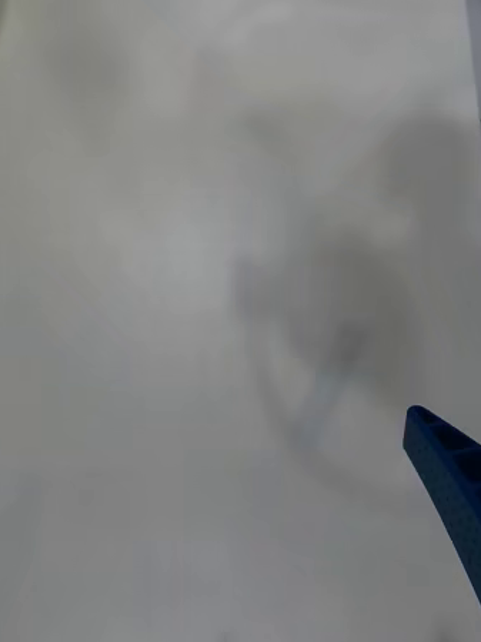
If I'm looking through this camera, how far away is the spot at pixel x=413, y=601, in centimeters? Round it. Approx. 33 centimeters.
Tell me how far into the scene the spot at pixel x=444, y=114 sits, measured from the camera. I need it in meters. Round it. Approx. 0.39 meters.
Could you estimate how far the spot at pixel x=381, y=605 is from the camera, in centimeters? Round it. Approx. 33 centimeters.
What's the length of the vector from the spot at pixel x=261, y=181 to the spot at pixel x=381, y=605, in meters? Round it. Approx. 0.27 meters.
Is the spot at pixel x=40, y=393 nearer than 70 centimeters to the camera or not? Yes.
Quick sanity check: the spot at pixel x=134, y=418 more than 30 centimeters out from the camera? Yes.
